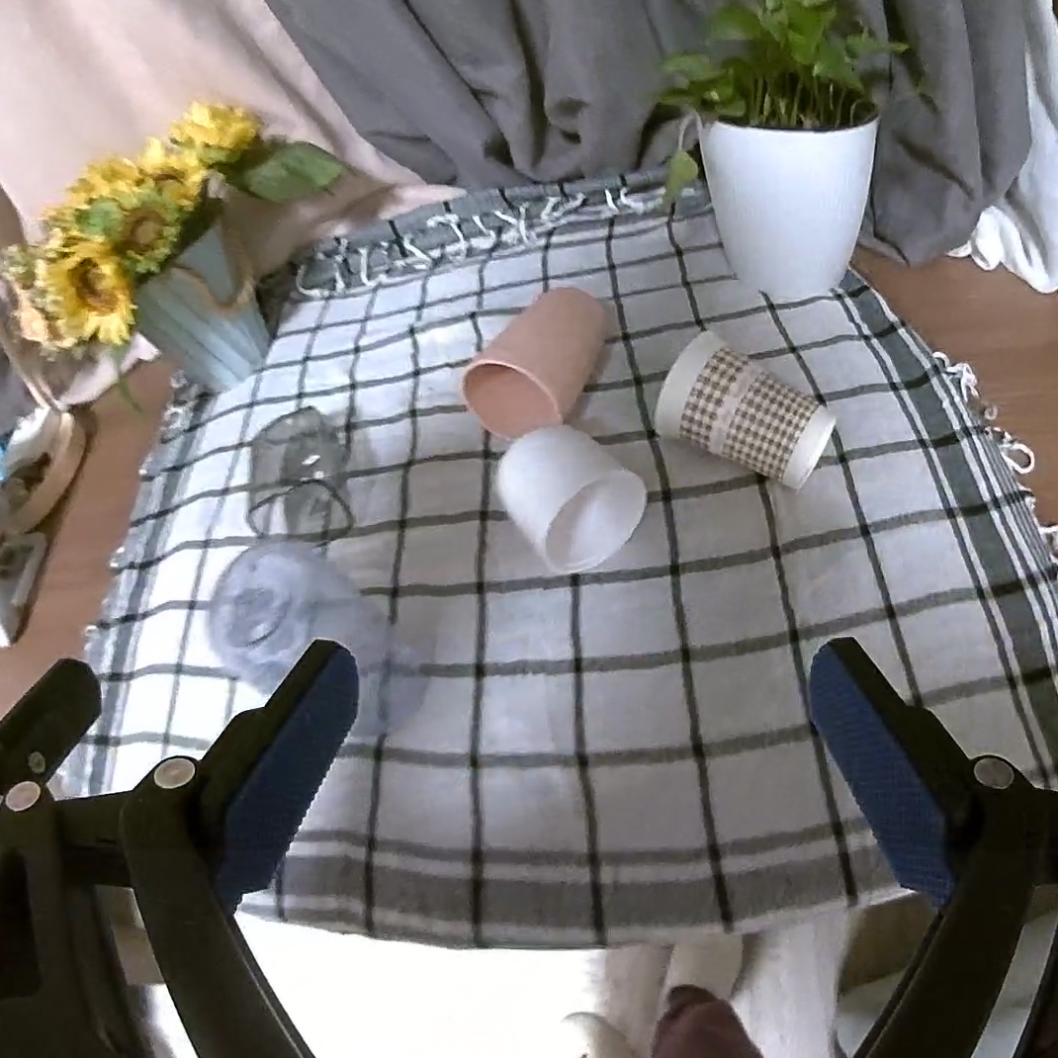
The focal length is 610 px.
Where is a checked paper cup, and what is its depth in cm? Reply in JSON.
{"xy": [719, 401], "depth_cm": 33.8}
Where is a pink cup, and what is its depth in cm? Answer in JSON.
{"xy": [526, 362], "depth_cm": 37.1}
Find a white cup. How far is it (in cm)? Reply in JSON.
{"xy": [565, 490], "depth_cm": 30.8}
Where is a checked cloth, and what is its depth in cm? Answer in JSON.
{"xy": [609, 763], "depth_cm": 28.0}
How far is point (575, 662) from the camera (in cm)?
31.8
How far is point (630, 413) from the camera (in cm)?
42.0
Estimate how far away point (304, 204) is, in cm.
55.1
